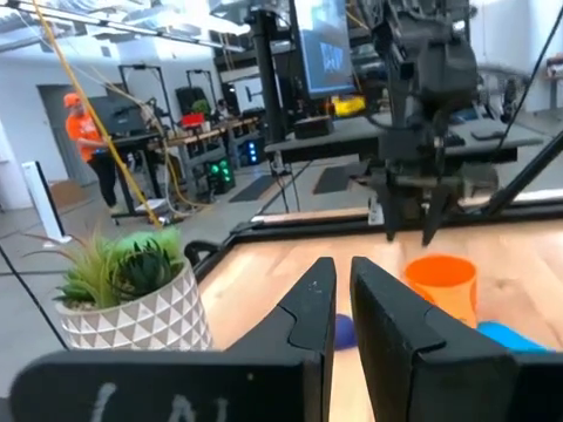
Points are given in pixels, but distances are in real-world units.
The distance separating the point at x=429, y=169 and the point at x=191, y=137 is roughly 15.9 ft.
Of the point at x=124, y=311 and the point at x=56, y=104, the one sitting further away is the point at x=56, y=104.
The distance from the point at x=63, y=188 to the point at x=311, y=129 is 17.5 ft.
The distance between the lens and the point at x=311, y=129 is 4.0 ft.
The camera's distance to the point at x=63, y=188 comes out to 18.1 ft.
